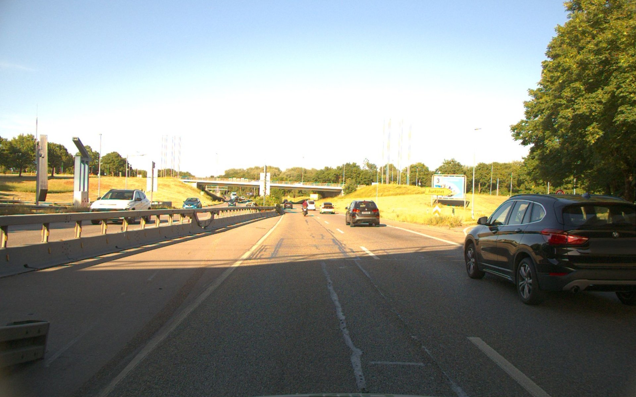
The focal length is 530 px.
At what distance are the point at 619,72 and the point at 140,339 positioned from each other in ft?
71.5

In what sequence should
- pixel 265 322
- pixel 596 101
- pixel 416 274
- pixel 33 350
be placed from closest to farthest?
pixel 33 350 → pixel 265 322 → pixel 416 274 → pixel 596 101

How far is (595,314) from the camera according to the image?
287 inches

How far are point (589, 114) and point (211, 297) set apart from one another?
67.8ft

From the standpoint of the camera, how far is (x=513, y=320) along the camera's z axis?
22.9 ft

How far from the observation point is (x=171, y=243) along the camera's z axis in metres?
16.0

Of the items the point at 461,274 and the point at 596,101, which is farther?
the point at 596,101

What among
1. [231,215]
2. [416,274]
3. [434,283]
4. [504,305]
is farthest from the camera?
[231,215]

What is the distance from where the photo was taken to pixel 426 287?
9543 millimetres

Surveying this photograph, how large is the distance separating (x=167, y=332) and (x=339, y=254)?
9316 mm

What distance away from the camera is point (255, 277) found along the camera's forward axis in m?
10.6

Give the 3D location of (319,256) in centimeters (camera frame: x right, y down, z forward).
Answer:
(-9, 159, 1453)

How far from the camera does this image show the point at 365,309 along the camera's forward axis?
24.8ft

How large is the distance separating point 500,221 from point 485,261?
1.30m

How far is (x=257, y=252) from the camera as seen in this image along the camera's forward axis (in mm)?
15779

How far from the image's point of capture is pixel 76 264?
417 inches

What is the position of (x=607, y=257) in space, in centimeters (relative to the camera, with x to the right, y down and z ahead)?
(345, 72, 650)

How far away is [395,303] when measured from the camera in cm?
800

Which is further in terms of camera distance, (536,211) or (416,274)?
(416,274)

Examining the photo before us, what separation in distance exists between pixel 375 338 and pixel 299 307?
1.95 meters

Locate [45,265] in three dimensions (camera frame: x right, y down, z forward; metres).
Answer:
(-5.15, 1.25, 9.93)

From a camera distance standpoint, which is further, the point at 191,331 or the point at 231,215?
the point at 231,215

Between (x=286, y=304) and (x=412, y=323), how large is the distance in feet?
6.53
